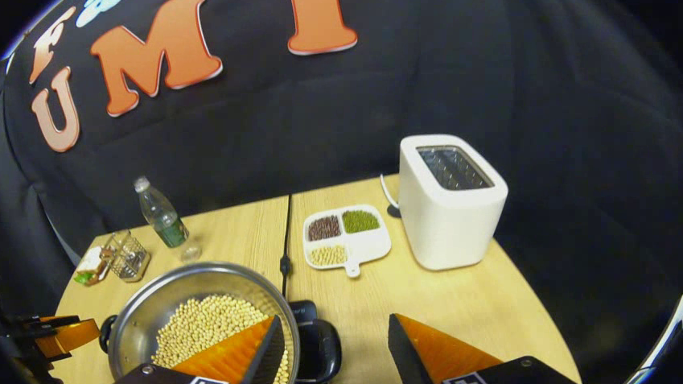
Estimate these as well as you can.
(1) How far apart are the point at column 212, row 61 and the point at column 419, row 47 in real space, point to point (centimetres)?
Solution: 42.9
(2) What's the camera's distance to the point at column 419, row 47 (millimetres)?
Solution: 456
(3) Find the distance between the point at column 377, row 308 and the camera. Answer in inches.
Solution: 12.7
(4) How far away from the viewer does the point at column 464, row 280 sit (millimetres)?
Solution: 339
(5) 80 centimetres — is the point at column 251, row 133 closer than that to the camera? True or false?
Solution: True
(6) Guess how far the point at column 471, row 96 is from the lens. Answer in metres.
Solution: 0.537
